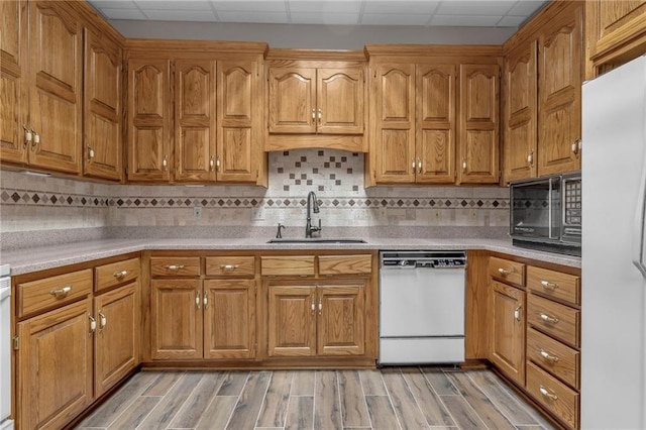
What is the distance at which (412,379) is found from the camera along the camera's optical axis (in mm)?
2693

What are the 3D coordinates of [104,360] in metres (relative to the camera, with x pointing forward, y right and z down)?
(2.30, -1.29, 0.86)

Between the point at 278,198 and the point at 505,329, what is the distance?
81.3 inches

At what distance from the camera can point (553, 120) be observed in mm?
2475

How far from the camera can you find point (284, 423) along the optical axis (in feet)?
6.96

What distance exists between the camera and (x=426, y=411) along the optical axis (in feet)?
7.39

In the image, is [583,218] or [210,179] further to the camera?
[210,179]

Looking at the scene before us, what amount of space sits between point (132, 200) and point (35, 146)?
140cm

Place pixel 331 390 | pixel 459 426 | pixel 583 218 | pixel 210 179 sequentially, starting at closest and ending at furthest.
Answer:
pixel 583 218 → pixel 459 426 → pixel 331 390 → pixel 210 179

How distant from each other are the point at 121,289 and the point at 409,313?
1960 millimetres

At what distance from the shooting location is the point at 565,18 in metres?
2.37

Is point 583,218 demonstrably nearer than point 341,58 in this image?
Yes

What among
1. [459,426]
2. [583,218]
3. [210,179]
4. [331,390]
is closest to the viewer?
[583,218]

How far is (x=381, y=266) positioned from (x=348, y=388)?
0.85 meters

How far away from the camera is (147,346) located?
2797 millimetres

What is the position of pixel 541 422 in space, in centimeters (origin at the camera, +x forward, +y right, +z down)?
(215, 121, 114)

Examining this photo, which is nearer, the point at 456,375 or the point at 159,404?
the point at 159,404

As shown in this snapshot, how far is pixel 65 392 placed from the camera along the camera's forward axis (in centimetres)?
195

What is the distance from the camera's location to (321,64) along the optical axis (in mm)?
3180

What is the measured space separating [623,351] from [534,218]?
1.15 m

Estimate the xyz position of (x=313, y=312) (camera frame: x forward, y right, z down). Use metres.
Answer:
(2.82, -0.07, 0.70)

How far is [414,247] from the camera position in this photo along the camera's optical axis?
2863mm

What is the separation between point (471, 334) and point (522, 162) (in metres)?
1.32
